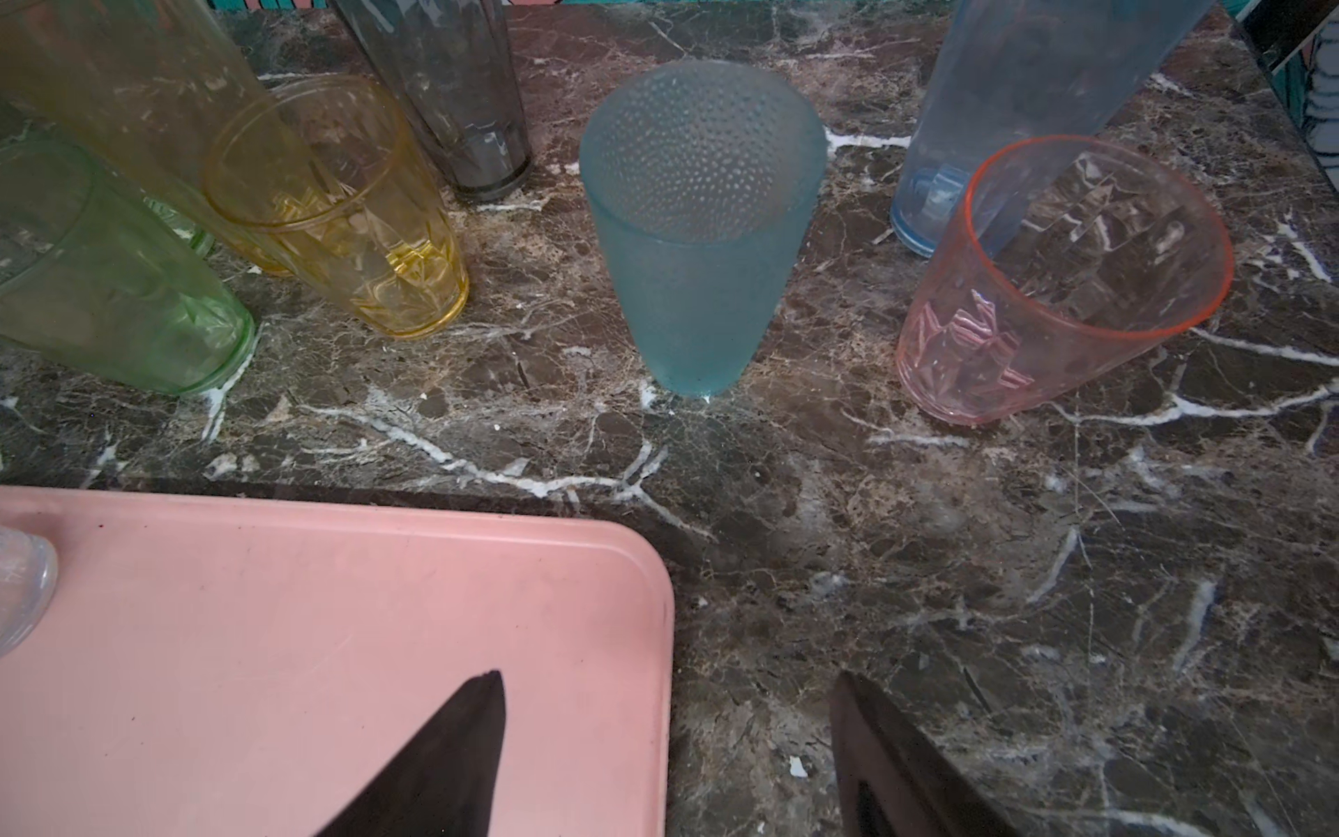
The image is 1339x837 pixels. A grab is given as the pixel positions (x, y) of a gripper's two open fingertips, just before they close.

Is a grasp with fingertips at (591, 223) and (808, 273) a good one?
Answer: Yes

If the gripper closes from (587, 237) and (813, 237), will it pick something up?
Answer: Yes

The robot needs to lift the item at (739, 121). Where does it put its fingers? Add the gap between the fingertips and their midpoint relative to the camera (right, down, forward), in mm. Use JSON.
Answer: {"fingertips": [[587, 245], [812, 246]], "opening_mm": 90, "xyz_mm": [14, -70, 188]}

